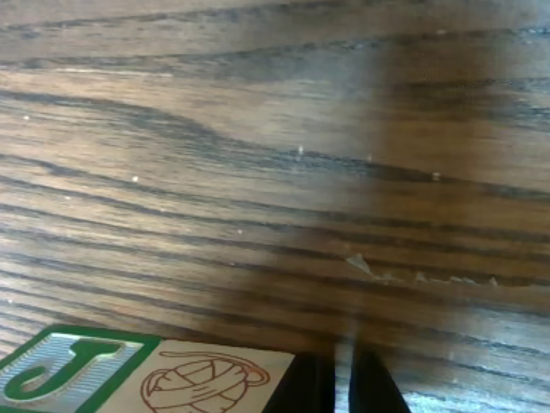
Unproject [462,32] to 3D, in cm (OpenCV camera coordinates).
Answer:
(3.0, -2.7, 7.2)

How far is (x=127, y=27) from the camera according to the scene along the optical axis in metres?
0.090

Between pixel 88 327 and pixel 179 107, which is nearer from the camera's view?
pixel 179 107

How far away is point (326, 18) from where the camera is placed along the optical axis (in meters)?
0.078

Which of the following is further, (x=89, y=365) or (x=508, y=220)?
(x=89, y=365)

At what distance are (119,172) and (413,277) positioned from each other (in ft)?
0.202

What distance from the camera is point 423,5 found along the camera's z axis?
73 millimetres

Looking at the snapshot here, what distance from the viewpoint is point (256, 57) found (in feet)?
0.275

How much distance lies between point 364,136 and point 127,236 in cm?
5.4

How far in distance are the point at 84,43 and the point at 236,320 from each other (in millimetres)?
61

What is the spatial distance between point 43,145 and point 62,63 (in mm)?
18

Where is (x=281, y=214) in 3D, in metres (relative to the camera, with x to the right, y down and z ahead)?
(0.001, 0.002, 0.091)

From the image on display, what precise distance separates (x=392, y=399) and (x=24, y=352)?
7.9 centimetres

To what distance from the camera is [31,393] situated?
0.303 ft

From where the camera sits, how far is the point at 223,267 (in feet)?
0.322

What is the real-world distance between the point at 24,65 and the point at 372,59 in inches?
2.70

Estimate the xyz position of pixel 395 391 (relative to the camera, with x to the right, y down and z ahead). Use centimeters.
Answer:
(1.9, 2.9, 7.2)

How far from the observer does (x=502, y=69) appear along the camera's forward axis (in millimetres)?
72

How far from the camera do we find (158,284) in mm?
104

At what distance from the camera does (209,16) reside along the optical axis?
3.32 inches
